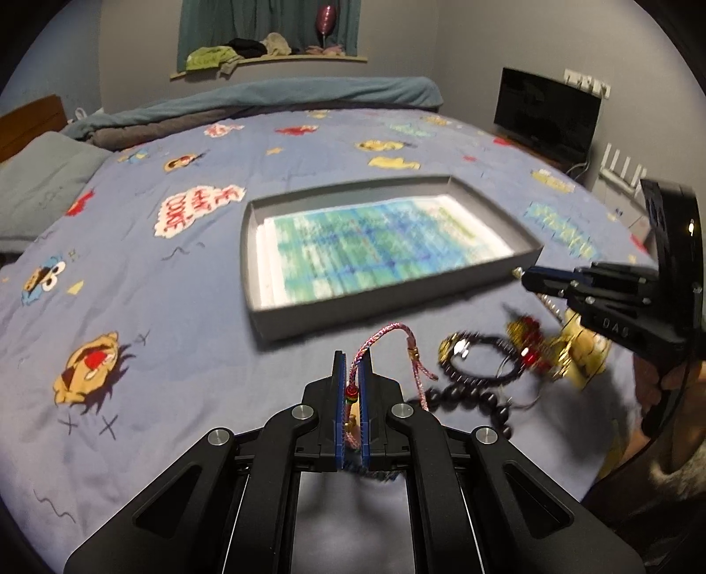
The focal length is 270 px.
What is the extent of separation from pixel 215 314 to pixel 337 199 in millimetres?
211

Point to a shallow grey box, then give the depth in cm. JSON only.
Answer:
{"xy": [273, 322], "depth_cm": 18.6}

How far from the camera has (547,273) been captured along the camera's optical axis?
0.569ft

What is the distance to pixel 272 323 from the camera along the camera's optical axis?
0.610 ft

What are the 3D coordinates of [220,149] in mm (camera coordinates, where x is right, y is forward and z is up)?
(-342, 571, 368)

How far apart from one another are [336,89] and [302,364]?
1217 millimetres

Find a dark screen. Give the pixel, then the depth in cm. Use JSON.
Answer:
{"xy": [547, 110], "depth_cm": 97.6}

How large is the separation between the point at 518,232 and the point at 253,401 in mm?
320

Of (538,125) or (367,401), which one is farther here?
(538,125)

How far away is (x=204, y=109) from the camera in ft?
2.592

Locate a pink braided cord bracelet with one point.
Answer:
(388, 330)

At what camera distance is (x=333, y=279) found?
0.824ft

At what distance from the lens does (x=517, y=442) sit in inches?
6.05

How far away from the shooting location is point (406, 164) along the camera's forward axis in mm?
483

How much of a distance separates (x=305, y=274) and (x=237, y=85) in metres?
1.134

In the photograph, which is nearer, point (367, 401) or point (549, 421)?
point (367, 401)

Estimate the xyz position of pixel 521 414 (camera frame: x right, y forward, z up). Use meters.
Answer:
(0.132, 0.167, -0.096)

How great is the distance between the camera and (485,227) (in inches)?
12.70

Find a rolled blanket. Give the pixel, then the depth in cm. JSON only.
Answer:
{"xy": [264, 97], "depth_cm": 88.1}

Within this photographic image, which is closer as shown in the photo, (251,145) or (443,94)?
(251,145)

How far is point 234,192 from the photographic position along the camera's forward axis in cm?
38.7
